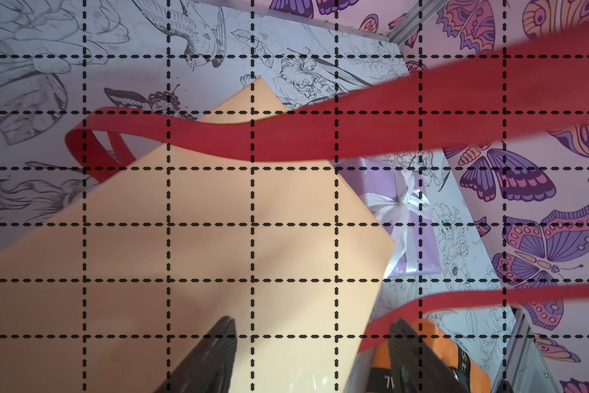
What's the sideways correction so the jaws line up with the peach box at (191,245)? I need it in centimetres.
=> The lateral shift required before the jaws line up with the peach box at (191,245) is 5.9 centimeters to the left.
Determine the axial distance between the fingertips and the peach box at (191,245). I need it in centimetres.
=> Depth-wise, along the approach, the peach box at (191,245) lies in front of the fingers by 3.1 centimeters.
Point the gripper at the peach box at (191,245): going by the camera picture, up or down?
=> Pointing the TCP at the peach box at (191,245) means moving it in the image up.
